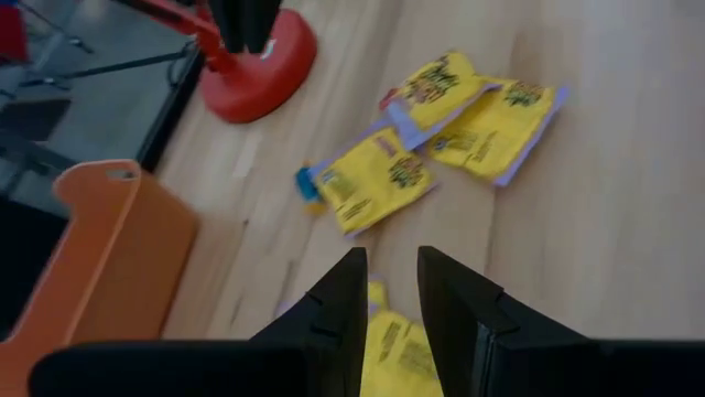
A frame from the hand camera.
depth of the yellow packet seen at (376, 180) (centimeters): 27.0
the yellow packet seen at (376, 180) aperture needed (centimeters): 7.2
